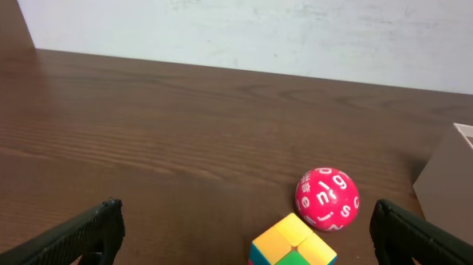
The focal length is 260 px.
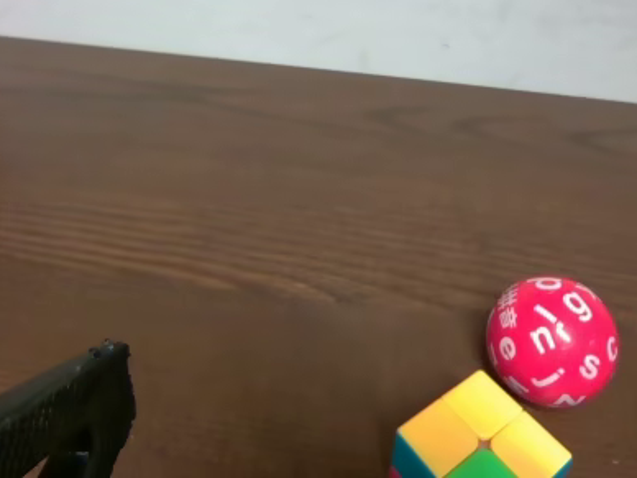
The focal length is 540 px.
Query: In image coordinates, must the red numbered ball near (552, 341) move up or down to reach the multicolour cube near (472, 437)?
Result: down
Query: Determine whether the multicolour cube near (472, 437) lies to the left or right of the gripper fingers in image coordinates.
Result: right
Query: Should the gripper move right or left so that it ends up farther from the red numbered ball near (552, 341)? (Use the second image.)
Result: left
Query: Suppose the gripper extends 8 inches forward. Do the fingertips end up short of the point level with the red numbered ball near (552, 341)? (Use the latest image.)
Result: Nope.
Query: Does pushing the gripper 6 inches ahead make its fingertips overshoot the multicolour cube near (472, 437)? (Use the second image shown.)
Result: Yep.
